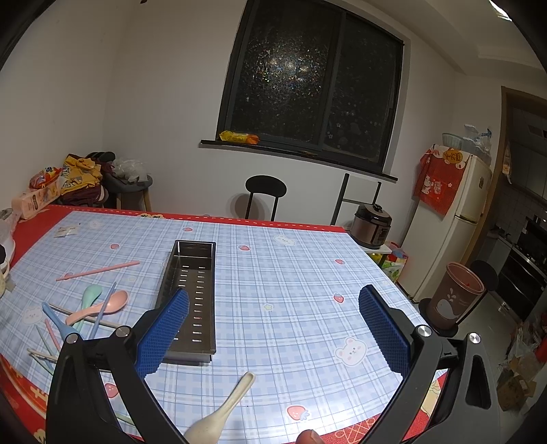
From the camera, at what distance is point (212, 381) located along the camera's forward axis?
22.2 centimetres

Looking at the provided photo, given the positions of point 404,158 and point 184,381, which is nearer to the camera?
point 184,381

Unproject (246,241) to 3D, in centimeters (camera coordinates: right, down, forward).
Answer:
(-7.1, 4.0, 58.4)

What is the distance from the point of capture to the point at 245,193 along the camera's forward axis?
141.5cm

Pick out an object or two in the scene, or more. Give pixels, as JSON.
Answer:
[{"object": "perforated steel tray", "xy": [191, 290]}]

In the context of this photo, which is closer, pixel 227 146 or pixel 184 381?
pixel 184 381

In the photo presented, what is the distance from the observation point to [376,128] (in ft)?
4.911

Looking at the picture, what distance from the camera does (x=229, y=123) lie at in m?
1.275

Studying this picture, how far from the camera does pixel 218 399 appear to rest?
200 millimetres

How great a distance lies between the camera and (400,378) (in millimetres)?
240

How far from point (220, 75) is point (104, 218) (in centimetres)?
107.8

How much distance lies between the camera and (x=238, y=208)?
1453 mm

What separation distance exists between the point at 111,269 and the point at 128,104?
1.241 m

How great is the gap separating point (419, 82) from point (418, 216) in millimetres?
1240

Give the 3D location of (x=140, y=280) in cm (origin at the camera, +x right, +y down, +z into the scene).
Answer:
(-27.0, 10.9, 36.2)

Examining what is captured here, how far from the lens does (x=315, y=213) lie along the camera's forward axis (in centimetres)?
159.2

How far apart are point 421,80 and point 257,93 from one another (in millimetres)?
1484

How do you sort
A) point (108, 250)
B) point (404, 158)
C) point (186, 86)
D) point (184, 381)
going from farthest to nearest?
point (404, 158)
point (186, 86)
point (108, 250)
point (184, 381)
